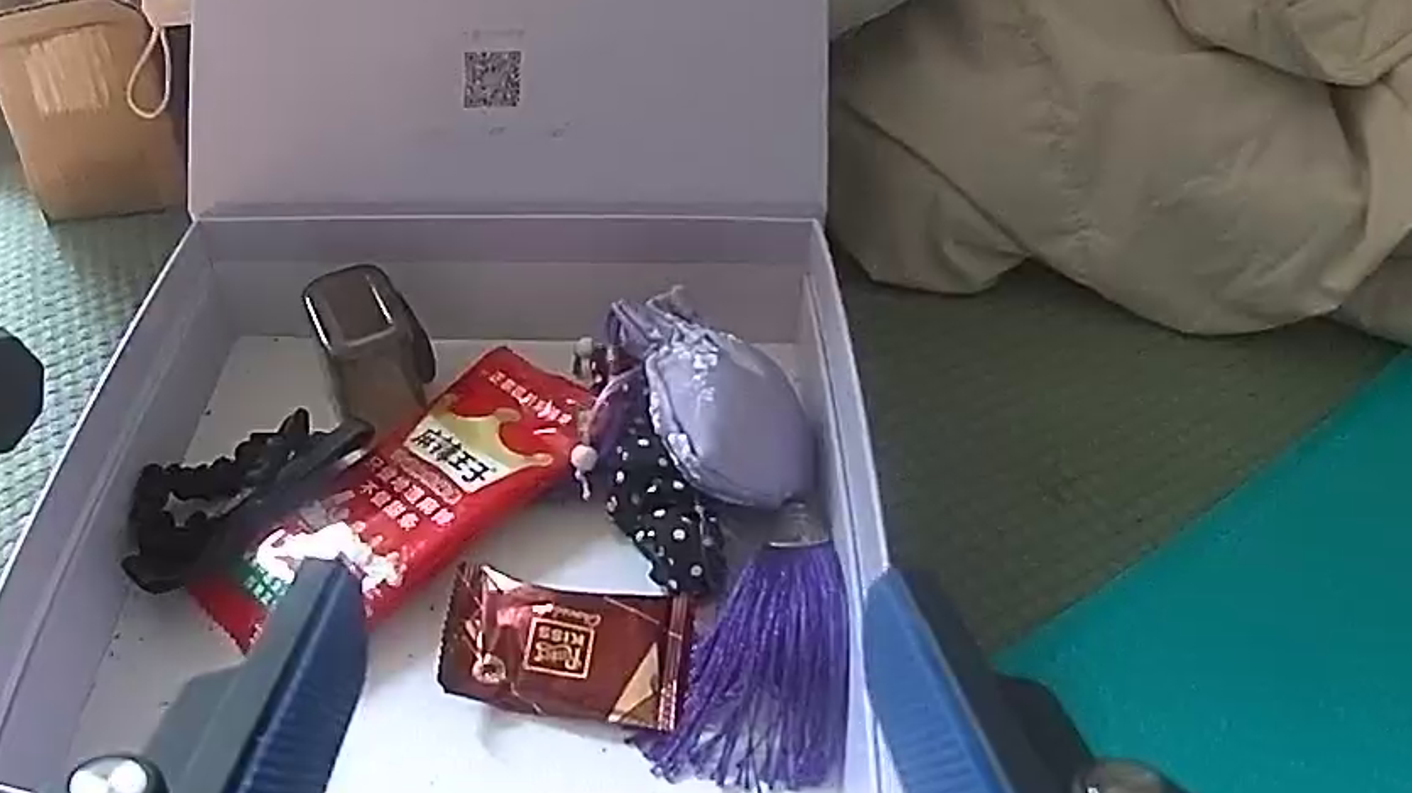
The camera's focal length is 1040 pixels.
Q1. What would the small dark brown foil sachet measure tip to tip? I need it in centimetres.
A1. 6.6 centimetres

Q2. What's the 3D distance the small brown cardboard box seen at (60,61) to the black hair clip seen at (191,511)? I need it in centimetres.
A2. 21.7 centimetres

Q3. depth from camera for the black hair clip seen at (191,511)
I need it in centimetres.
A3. 30.1 centimetres

